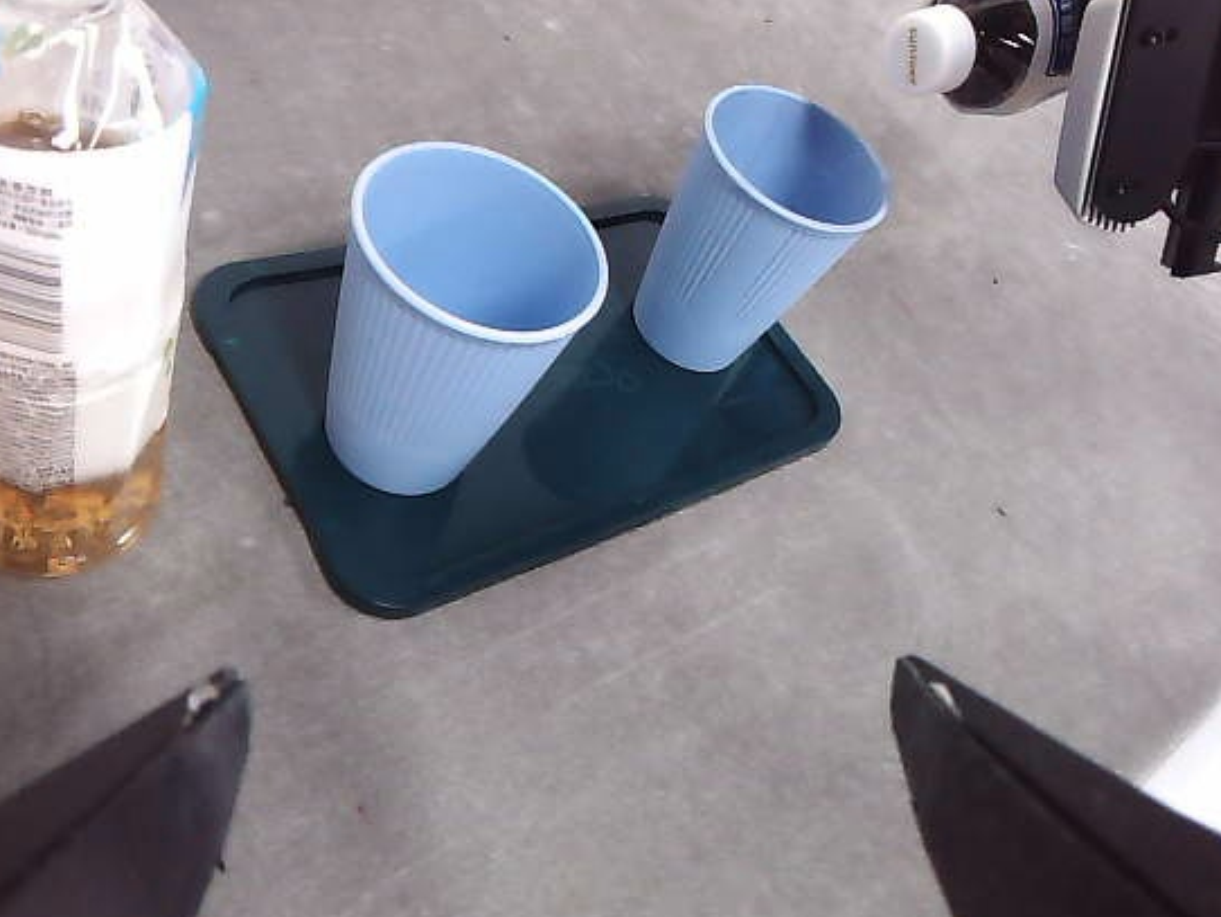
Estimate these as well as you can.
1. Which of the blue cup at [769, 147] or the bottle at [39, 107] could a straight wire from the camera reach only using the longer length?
The blue cup
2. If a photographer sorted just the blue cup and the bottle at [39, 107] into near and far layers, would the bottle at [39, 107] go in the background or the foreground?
The foreground
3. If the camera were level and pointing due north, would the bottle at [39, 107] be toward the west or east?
West
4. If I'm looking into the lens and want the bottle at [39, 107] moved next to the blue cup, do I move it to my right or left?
Left
